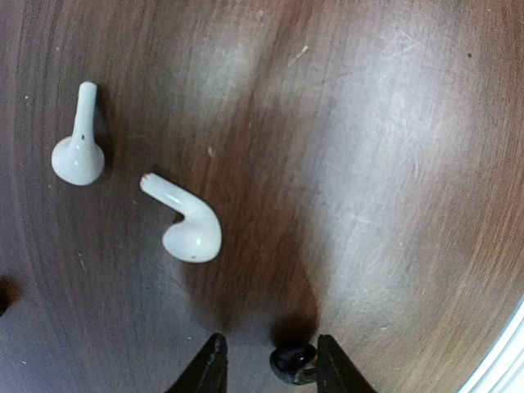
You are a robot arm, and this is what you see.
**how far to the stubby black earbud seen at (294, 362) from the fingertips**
The gap is 10 mm.

